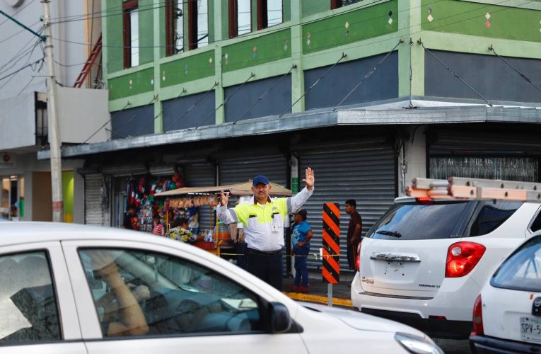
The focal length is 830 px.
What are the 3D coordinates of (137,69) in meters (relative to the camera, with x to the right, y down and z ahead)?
(-4.14, -3.34, 25.70)

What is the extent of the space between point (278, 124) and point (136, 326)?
13.8m

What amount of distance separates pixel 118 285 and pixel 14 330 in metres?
0.55

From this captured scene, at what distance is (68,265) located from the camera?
3863 millimetres

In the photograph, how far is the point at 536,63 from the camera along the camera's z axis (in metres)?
17.9

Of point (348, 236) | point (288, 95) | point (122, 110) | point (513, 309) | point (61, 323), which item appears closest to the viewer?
point (61, 323)

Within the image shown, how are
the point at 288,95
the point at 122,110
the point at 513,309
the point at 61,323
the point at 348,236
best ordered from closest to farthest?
the point at 61,323
the point at 513,309
the point at 348,236
the point at 288,95
the point at 122,110

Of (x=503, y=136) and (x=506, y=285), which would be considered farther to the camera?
(x=503, y=136)

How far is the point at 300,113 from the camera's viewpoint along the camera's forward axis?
1898cm

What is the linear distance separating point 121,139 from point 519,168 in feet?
38.4

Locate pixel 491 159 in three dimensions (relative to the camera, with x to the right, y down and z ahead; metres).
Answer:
(4.66, -0.37, 17.42)

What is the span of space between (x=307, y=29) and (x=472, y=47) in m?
3.96

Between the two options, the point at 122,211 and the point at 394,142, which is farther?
the point at 122,211

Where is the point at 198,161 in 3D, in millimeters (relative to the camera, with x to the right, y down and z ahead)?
(-2012, -444, 23031)

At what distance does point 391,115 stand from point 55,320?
488 inches

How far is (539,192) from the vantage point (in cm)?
583

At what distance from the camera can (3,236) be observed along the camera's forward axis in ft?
12.7

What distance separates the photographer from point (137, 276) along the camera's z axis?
416 cm

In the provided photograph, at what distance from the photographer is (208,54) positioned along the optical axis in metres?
22.5

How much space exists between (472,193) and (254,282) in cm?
170

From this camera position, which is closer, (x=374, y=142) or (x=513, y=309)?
(x=513, y=309)

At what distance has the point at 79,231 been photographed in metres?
4.04

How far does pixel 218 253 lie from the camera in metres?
16.7
